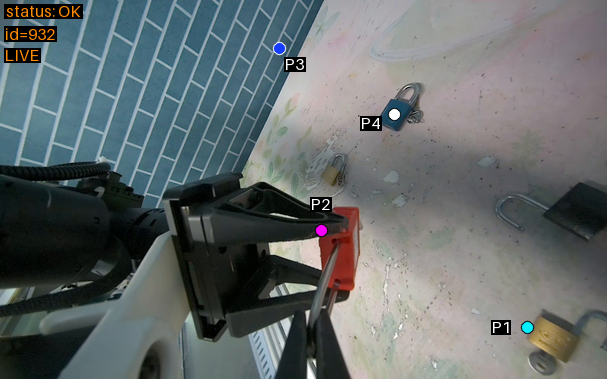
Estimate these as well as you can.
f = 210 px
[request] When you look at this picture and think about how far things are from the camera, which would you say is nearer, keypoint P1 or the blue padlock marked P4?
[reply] keypoint P1
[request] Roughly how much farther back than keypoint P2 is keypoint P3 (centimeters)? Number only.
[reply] 52.5
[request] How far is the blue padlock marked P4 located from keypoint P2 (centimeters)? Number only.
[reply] 24.6
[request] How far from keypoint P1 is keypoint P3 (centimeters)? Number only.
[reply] 75.8
